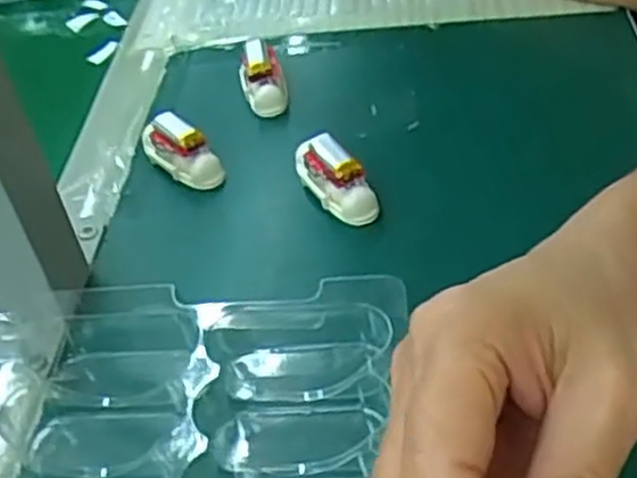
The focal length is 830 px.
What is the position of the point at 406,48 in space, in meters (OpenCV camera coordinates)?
(0.056, -0.120, 0.519)

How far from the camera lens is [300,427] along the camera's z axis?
0.328 metres

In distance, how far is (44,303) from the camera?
1.202 feet

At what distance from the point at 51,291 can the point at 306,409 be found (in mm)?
122

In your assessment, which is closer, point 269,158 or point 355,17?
point 269,158

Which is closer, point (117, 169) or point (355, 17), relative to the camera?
point (117, 169)

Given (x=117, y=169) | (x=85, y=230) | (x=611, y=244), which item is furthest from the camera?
(x=117, y=169)

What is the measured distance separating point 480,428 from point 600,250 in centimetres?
7.5

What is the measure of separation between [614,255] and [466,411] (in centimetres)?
7.5

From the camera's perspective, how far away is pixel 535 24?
20.41 inches

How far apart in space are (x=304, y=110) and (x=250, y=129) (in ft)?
0.110

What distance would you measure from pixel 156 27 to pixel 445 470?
0.468m

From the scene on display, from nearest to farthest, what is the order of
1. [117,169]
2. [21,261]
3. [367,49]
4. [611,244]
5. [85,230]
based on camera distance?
[611,244] < [21,261] < [85,230] < [117,169] < [367,49]

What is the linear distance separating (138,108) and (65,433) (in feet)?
0.755

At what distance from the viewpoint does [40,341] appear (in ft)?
1.229

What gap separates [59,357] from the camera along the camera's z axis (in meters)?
0.362

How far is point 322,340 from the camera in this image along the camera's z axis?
35.6 cm

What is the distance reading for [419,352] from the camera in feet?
0.671

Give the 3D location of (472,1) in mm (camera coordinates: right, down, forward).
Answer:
(102, -157, 545)

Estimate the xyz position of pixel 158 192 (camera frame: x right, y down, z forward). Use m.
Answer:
(-0.087, -0.025, 0.450)

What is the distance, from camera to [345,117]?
0.471m

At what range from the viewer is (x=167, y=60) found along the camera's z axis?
0.549 meters

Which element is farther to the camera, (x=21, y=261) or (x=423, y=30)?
(x=423, y=30)
